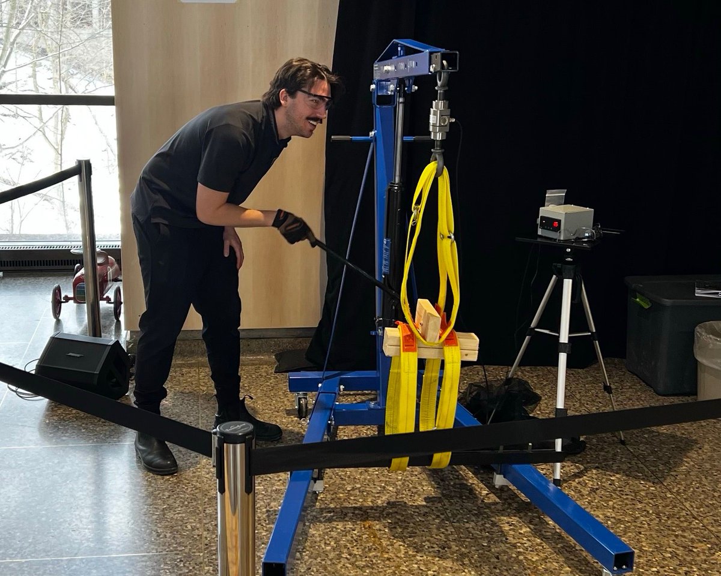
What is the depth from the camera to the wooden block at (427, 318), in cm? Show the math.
Opposite edges: (429, 301), (426, 341)
True size across the line of sight ≈ 11.6 cm
Size in pixels = √((429 - 426)² + (341 - 301)²) = 40 px
Focal length ≈ 810 px
Distance = focal length · true size / size in pixels = 810 · 11.6 / 40 = 234.9 cm
